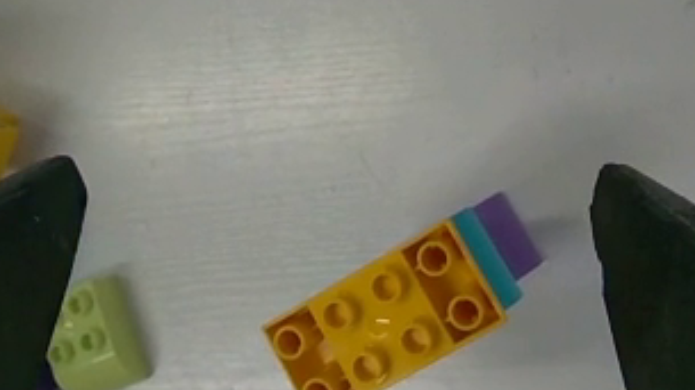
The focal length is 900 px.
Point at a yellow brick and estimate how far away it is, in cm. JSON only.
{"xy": [420, 304], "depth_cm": 24.2}
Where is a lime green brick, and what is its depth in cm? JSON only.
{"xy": [96, 352], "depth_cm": 36.9}
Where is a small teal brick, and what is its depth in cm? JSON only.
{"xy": [486, 254], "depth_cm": 25.0}
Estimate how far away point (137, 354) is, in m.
0.380
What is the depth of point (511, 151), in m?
0.351
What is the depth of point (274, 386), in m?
0.369
